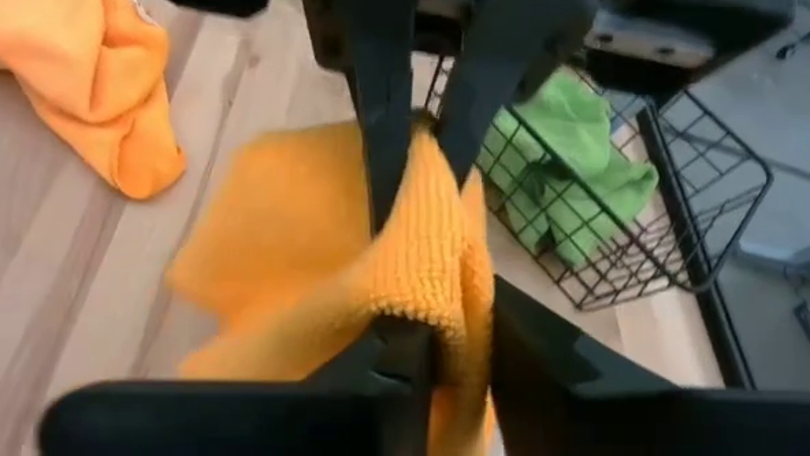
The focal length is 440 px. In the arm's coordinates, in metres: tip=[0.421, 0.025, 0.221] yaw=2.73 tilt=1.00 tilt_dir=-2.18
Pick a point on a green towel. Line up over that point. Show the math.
Green towel: at (550, 207)
Spot straight below the gripper: (460, 286)
Offset right in the image ≈ 0.166 m
Offset up in the image ≈ 0.180 m
Image right, in the arm's axes = (cos(yaw), sin(yaw)) = (cos(2.73), sin(2.73)) = (-0.916, 0.400)
Image up, in the arm's axes = (-sin(yaw), cos(yaw)) = (-0.400, -0.916)
Move = offset right × image right + offset up × image up = 0.166 × (-0.916, 0.400) + 0.180 × (-0.400, -0.916) = (-0.224, -0.098) m
Target = tip + move = (0.421, 0.025) + (-0.224, -0.098) = (0.197, -0.073) m
Length of the move = √((-0.224)² + (-0.098)²) = 0.244 m
Lined up before the move (within 0.02 m)? 0.244 ≥ 0.02, so no
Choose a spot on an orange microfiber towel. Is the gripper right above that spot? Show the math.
Orange microfiber towel: at (67, 32)
Spot straight below the gripper: (460, 286)
Offset right in the image ≈ -0.224 m
Offset up in the image ≈ 0.235 m
Image right, in the arm's axes = (cos(yaw), sin(yaw)) = (cos(2.73), sin(2.73)) = (-0.916, 0.400)
Image up, in the arm's axes = (-sin(yaw), cos(yaw)) = (-0.400, -0.916)
Move = offset right × image right + offset up × image up = -0.224 × (-0.916, 0.400) + 0.235 × (-0.400, -0.916) = (0.111, -0.305) m
Target = tip + move = (0.421, 0.025) + (0.111, -0.305) = (0.532, -0.280) m
Length of the move = √(0.111² + (-0.305)²) = 0.325 m
Lined up (within 0.02 m)? 0.325 ≥ 0.02, so no
